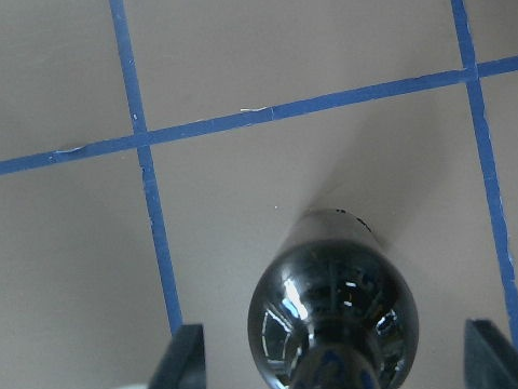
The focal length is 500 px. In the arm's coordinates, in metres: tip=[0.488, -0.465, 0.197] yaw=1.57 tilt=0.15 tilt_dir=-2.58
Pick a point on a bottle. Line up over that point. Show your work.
Bottle: pixel (331, 311)
Where the gripper would land: (332, 339)
Offset right in the image ≈ 0.000 m
Offset up in the image ≈ 0.001 m
Image right, in the arm's axes = (cos(yaw), sin(yaw)) = (cos(1.57), sin(1.57)) = (0.001, 1.000)
Image up, in the arm's axes = (-sin(yaw), cos(yaw)) = (-1.000, 0.001)
Move = offset right × image right + offset up × image up = 0.000 × (0.001, 1.000) + 0.001 × (-1.000, 0.001) = (-0.001, 0.000) m
Goal = tip + move = (0.488, -0.465) + (-0.001, 0.000) = (0.487, -0.465) m
Length of the move = √((-0.001)² + 0.000²) = 0.001 m
Lined up before the move (within 0.02 m)? 0.001 < 0.02, so yes
